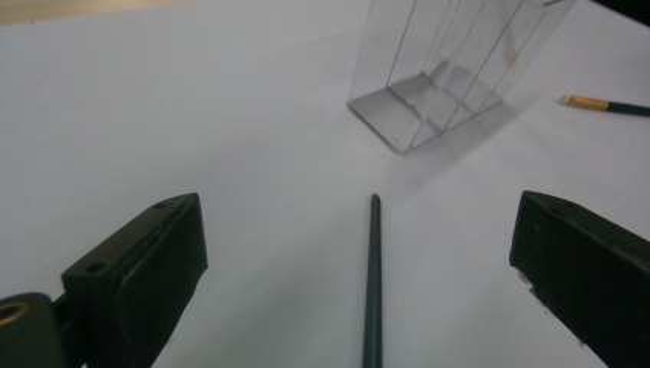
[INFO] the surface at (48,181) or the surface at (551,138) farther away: The surface at (551,138)
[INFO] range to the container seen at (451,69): 17 centimeters
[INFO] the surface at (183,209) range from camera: 8 centimeters
